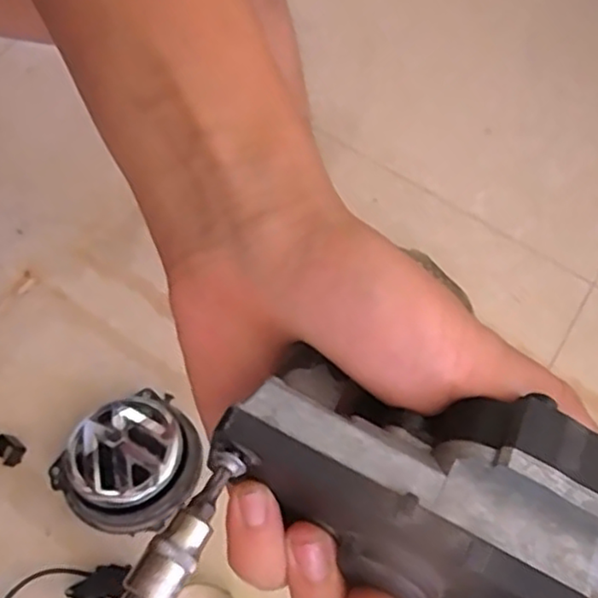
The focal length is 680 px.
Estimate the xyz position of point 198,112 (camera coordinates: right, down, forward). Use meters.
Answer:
(-0.029, -0.054, 0.197)

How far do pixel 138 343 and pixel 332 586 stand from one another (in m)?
0.607

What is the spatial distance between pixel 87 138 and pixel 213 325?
74.5 cm

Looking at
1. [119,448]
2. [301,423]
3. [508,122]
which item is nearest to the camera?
[301,423]

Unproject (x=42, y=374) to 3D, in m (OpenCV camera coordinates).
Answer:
(-0.279, 0.083, 0.735)

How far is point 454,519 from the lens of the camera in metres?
0.157

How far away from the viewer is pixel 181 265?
198mm

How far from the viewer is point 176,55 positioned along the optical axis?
202 millimetres

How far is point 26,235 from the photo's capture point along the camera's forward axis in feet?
2.625

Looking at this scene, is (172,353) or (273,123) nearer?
(273,123)

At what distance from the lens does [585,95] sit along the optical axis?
89.9cm

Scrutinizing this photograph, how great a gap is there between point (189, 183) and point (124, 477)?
484 millimetres

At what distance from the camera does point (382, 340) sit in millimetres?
173

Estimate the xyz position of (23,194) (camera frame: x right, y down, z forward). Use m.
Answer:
(-0.333, -0.126, 0.825)

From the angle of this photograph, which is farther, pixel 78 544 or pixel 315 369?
pixel 78 544

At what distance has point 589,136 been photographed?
2.857 feet

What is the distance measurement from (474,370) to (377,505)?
43mm

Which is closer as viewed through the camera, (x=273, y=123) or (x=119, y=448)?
(x=273, y=123)

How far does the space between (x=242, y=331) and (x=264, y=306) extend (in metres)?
0.011

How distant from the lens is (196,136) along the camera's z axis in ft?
0.646

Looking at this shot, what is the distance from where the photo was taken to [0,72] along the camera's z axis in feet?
2.938

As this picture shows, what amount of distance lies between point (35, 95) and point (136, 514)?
1.852ft

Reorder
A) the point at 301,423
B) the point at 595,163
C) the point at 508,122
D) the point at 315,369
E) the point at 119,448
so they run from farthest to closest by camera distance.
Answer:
the point at 508,122
the point at 595,163
the point at 119,448
the point at 315,369
the point at 301,423
